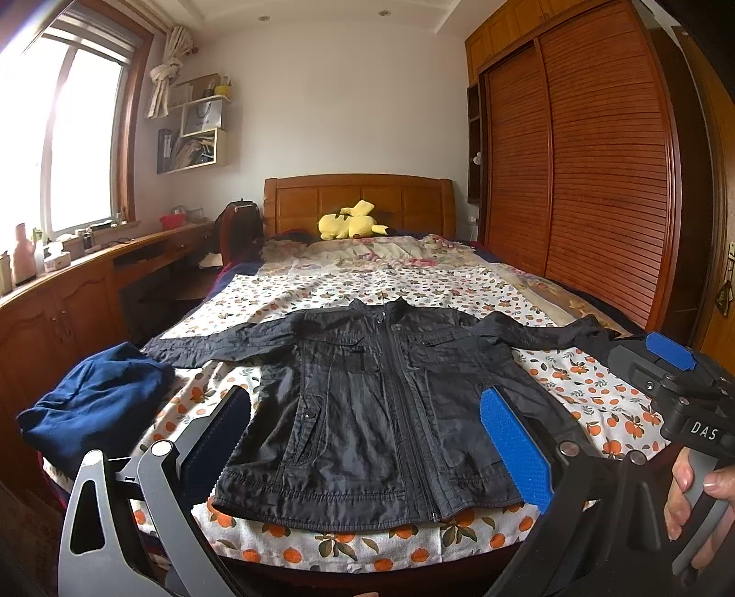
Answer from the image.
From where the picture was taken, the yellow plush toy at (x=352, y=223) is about 73.7 inches away.
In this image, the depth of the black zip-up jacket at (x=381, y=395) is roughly 18.8 inches.
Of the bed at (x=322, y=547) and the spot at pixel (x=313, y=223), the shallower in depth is the bed at (x=322, y=547).
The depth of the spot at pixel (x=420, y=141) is 77.4 inches.
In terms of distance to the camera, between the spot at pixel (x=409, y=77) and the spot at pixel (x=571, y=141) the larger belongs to the spot at pixel (x=409, y=77).
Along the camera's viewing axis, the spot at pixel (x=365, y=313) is 32.5 inches out.
